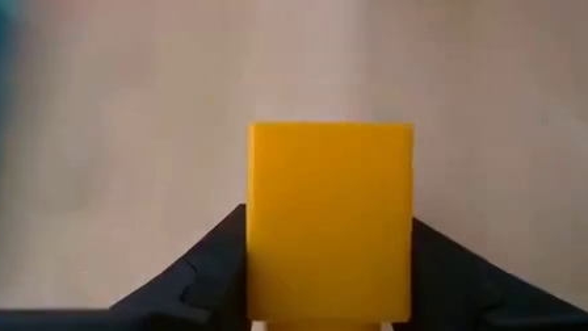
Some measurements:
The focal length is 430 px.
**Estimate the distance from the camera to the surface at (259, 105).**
0.172m

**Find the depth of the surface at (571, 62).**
0.148m

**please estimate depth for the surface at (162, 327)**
0.040m

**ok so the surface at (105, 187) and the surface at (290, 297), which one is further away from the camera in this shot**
the surface at (105, 187)

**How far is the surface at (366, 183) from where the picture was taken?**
0.078m

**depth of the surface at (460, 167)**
0.150m

